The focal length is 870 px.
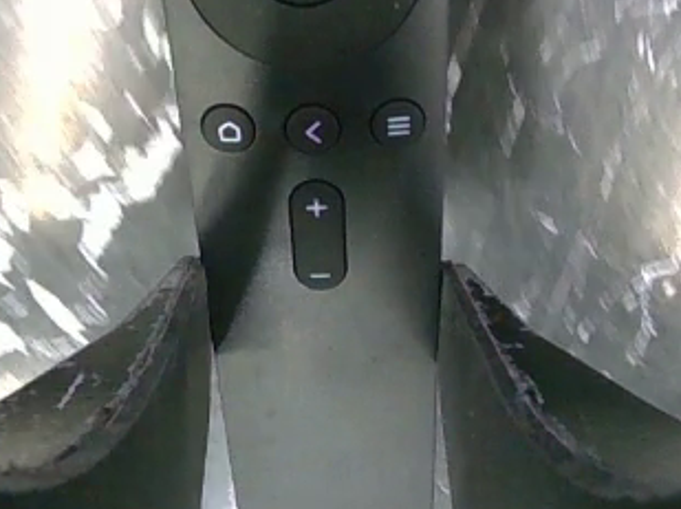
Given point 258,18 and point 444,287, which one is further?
point 444,287

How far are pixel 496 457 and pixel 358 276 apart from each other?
2.29 inches

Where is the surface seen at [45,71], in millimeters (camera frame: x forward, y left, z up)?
(175, 61, 38)

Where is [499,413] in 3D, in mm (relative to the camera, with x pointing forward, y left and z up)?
(86, -16, -15)

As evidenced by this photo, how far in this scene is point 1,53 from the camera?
173 millimetres

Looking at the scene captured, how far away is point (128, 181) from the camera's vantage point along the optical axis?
0.185 m

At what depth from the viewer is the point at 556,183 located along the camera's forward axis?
181mm

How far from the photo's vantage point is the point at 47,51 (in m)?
0.173

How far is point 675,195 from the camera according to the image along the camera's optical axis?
0.181 meters

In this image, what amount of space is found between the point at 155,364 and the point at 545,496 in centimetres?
5.1

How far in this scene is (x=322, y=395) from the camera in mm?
152

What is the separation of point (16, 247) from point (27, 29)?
1.98 inches

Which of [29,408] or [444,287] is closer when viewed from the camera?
[29,408]

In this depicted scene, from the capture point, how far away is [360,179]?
12.9cm

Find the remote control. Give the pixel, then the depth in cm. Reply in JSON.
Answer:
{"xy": [316, 36], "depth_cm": 11.6}

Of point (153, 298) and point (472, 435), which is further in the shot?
point (153, 298)

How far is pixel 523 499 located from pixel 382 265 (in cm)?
6.8

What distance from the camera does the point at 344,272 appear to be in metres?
0.138
